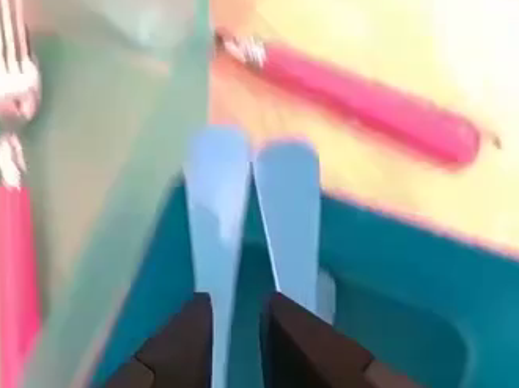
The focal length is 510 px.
Operator: Left or right of the gripper: the pink-handled fork at (8, 234)? Reply in plain English.
Robot: Horizontally, the pink-handled fork at (8, 234) is offset from the gripper to the left.
Operator: Measured only along the gripper's pointing direction, how far away from the fingertips is the pink-handled fork at (8, 234) (cm)? Reply in plain English.
Robot: Only counting the approach direction, the pink-handled fork at (8, 234) is forward of the fingertip plane by 10.2 centimetres.
